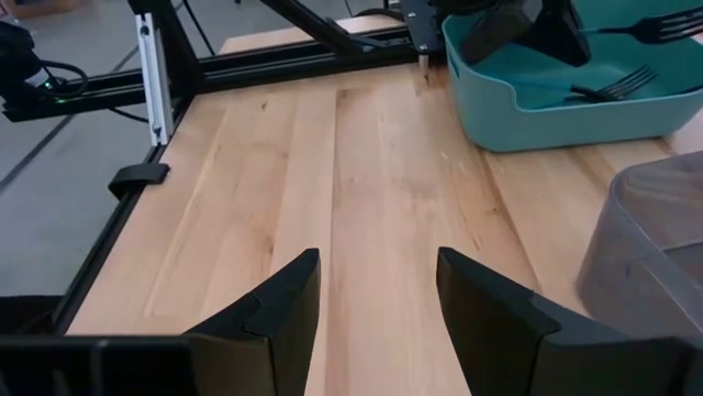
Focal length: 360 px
Work out how far left or right the fork located at <662, 29> is from the claw. Give it in mm.
263mm right
What is the depth gap between the gripper fingertips and the fork located at <662, 29>, along the approach direction only (mm)?
248mm
Looking through the wrist camera, do I go up or down to face the fork located at <662, 29> head-on?
up
